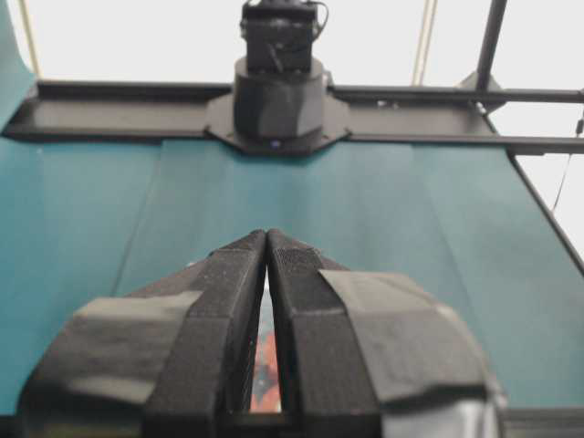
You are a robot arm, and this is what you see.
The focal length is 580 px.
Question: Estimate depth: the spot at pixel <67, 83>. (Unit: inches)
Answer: 36.9 inches

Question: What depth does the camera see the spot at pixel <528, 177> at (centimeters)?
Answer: 72.6 centimeters

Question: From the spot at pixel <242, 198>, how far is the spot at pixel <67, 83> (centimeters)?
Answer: 44.6 centimeters

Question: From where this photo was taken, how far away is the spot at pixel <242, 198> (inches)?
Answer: 26.4 inches

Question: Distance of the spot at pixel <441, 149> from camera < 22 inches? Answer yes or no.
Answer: No

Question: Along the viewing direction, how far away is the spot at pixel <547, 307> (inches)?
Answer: 20.8 inches

